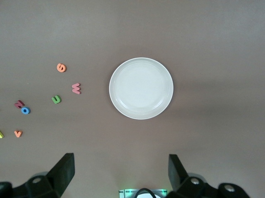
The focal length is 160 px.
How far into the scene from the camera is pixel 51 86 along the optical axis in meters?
0.523

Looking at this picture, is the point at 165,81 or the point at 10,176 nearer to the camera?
the point at 165,81

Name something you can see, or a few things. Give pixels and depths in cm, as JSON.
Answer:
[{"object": "beige plate", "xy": [141, 88], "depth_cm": 51.5}]

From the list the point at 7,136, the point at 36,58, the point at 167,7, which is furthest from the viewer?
the point at 7,136

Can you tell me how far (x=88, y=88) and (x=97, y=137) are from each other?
18.4 cm

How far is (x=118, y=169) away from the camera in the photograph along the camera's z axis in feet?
2.032

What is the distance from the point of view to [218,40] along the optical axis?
46.9cm

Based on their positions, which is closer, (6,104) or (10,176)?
(6,104)

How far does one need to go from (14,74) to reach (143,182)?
605 mm

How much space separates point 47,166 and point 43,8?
0.556 meters

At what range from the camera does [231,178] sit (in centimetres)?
61.8

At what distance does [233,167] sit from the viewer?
602 millimetres

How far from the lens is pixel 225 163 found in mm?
598

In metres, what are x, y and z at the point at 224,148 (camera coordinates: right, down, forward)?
(0.331, 0.181, 0.579)

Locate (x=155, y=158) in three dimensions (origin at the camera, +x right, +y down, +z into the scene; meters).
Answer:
(0.084, 0.222, 0.599)

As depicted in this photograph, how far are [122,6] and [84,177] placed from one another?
0.627 meters

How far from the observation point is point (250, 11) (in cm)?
44.6

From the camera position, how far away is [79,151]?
23.54 inches
